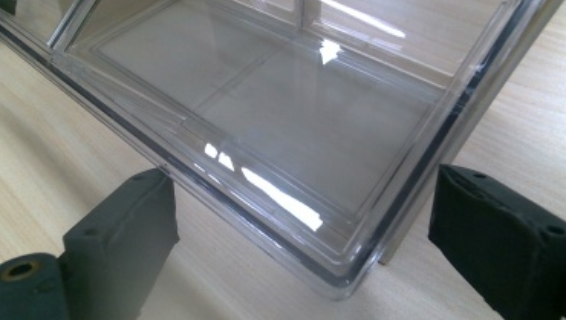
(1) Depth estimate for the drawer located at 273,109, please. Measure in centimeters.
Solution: approximately 21.0 cm
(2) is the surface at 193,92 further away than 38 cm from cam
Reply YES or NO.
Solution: NO
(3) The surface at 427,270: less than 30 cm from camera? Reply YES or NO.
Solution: YES
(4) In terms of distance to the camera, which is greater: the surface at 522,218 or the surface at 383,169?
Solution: the surface at 383,169
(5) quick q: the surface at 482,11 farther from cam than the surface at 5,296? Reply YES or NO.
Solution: YES
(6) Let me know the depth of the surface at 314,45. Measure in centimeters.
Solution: approximately 24.7 cm
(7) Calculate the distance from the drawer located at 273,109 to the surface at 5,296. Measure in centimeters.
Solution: approximately 17.1 cm
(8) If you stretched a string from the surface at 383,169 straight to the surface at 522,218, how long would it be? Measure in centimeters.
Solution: approximately 11.4 cm
